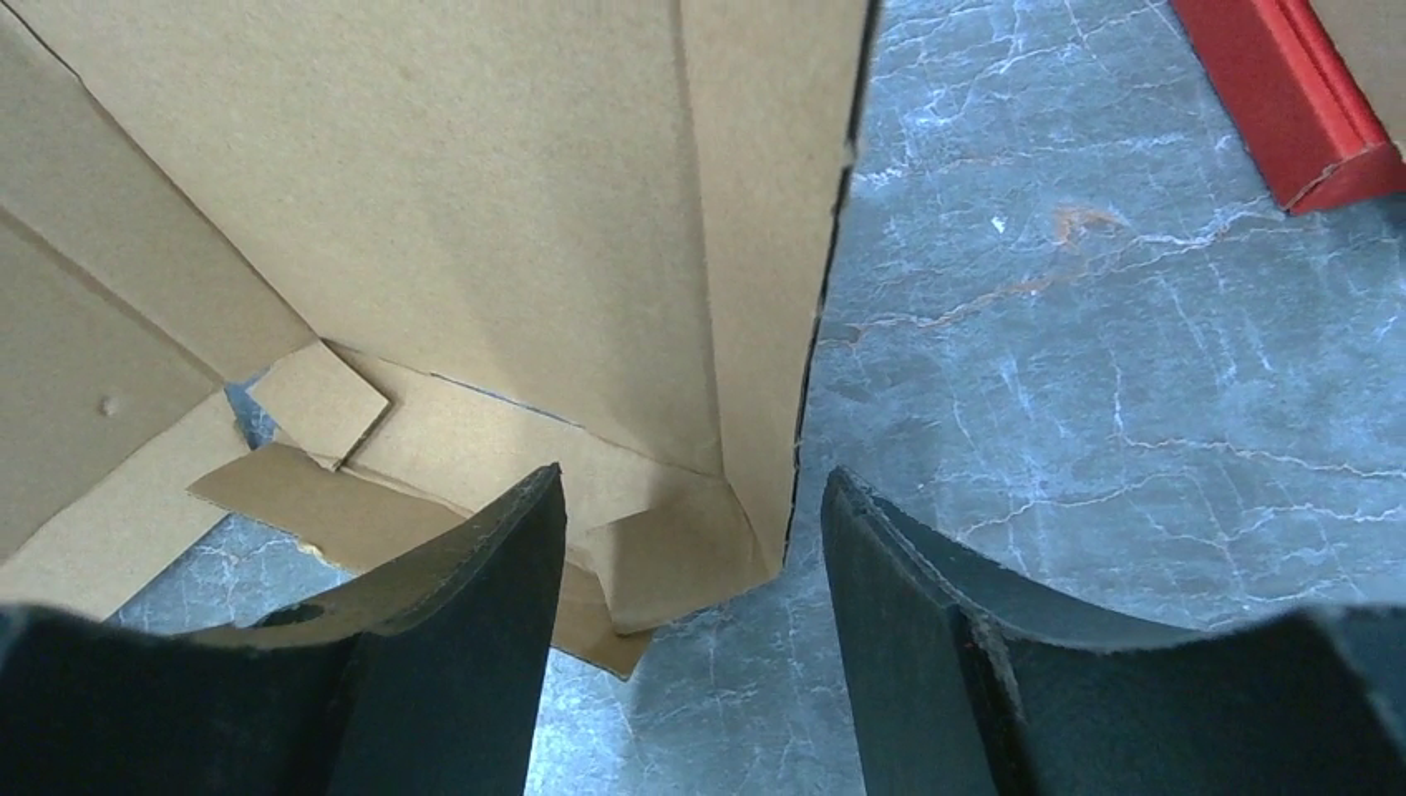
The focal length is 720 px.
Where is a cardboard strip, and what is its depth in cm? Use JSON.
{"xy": [130, 526], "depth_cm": 19.4}
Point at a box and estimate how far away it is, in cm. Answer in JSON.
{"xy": [471, 211], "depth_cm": 12.6}
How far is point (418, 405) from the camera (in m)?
0.20
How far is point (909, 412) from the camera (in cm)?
18.7
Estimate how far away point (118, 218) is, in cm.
15.3
